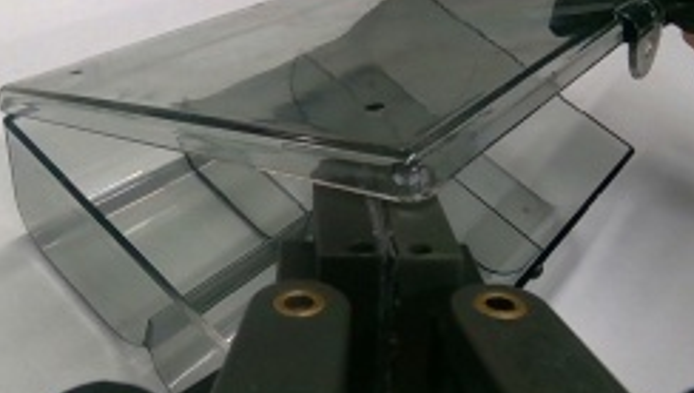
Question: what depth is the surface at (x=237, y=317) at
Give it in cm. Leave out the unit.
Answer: 18.2

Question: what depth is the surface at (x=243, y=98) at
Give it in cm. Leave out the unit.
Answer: 12.5

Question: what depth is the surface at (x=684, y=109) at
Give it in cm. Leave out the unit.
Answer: 39.8

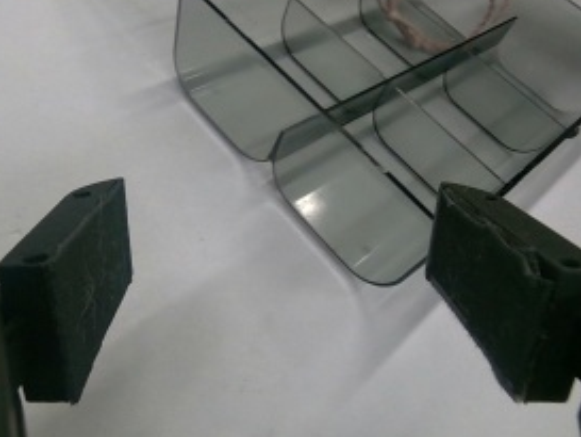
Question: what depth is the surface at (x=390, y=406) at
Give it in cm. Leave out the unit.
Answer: 14.4

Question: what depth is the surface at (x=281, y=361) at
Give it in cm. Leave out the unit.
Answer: 14.0

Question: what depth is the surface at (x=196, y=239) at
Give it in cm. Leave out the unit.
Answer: 15.3

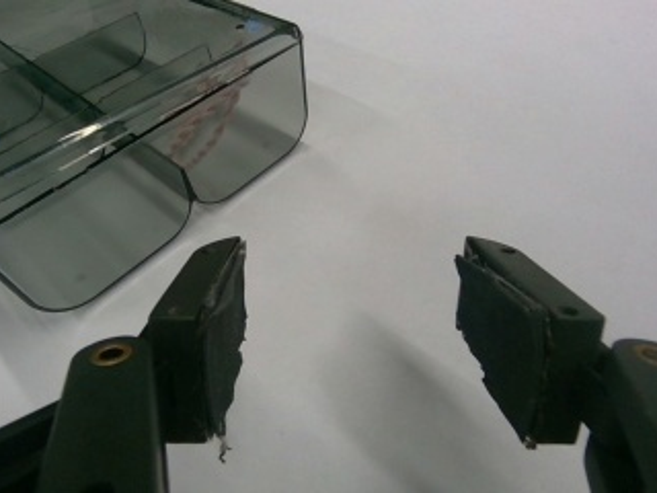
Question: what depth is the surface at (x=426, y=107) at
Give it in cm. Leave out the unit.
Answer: 20.3

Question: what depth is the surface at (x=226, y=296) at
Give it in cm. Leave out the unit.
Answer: 8.1

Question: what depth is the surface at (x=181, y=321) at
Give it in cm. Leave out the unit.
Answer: 6.7

